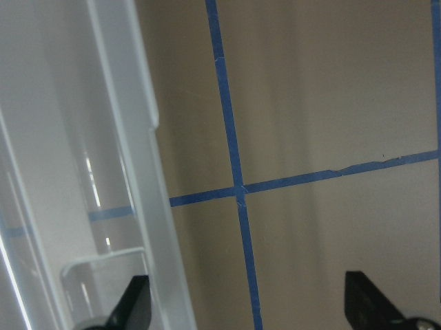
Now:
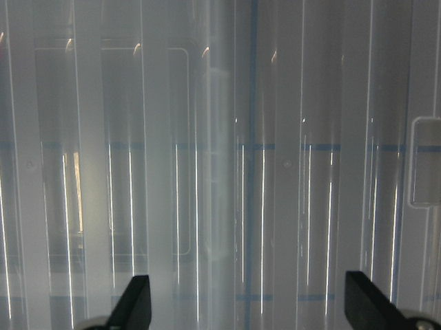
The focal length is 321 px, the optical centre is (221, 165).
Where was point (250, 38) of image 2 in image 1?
out of view
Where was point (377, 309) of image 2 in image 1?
on the gripper
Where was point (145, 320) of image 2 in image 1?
on the gripper
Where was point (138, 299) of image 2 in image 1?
on the gripper
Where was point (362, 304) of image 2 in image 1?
on the gripper
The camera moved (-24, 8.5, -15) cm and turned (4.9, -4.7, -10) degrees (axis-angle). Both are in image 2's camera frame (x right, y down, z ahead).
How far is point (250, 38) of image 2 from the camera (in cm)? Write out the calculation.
In image 1: out of view, so can't triangulate
Depth ≈ 46.0 cm
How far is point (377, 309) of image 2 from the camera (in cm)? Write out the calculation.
In image 1: it moves with the camera, so can't triangulate
Depth ≈ 11.4 cm
